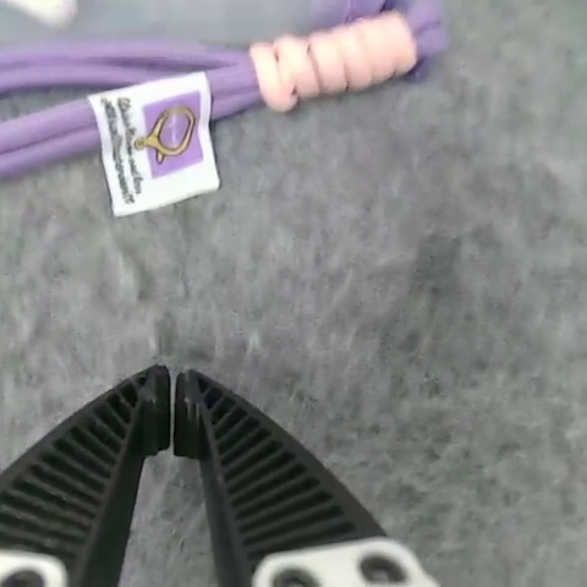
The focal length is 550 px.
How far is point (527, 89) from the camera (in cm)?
16.0
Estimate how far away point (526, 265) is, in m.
0.152
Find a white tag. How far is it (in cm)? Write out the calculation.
Location: (154, 135)
Endpoints: (147, 83), (173, 203)
Apparent size = sqrt((173 - 147)**2 + (203 - 83)**2) = 123 px
Actual size ~ 3.0 cm
Distance from the camera = focal length * actual size / apparent size = 550 * 3.0 / 123 = 13.4 cm
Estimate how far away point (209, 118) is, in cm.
14.4
